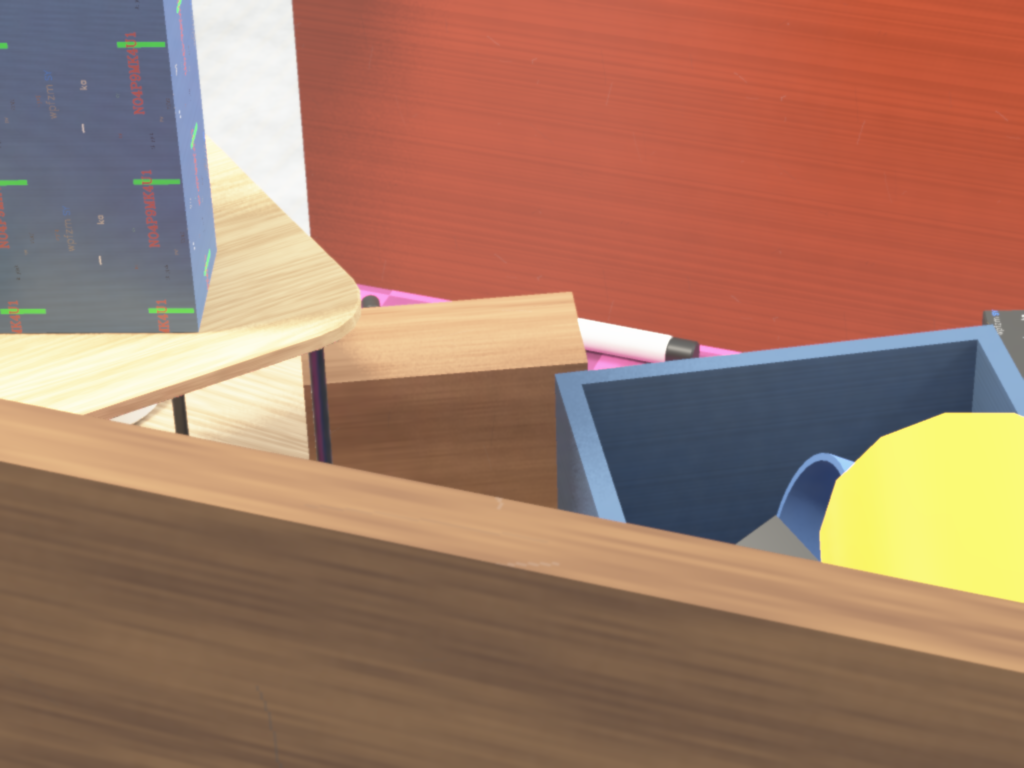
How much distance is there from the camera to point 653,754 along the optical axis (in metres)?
0.555

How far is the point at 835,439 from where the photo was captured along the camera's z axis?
1.272m

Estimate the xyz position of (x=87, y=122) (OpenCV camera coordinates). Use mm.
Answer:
(-163, -100, 1075)

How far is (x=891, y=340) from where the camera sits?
1.254 meters

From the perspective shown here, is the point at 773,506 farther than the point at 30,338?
Yes

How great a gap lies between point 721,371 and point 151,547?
68.9 cm

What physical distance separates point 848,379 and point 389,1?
1.968ft

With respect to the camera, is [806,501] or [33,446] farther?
[806,501]

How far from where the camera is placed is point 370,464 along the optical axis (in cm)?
132.4

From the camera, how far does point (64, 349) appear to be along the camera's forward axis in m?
1.122

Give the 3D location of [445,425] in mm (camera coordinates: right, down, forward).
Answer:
(-31, 19, 1315)

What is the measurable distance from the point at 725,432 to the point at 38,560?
0.701m

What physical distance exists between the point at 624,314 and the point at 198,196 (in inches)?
28.57

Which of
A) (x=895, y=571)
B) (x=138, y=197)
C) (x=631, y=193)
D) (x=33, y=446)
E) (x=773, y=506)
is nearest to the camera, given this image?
(x=33, y=446)

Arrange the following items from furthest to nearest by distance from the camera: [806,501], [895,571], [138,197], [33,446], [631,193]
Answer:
[631,193] → [806,501] → [138,197] → [895,571] → [33,446]

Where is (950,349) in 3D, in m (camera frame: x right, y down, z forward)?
(0.196, -0.015, 1.254)

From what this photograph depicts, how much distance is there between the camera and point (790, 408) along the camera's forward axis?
1258mm

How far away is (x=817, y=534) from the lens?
47.56 inches

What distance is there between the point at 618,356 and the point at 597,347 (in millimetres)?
13

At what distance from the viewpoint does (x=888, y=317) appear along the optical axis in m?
1.756

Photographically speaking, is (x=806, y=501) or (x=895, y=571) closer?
(x=895, y=571)

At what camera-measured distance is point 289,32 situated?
3.235 meters

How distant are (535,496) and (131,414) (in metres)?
0.219
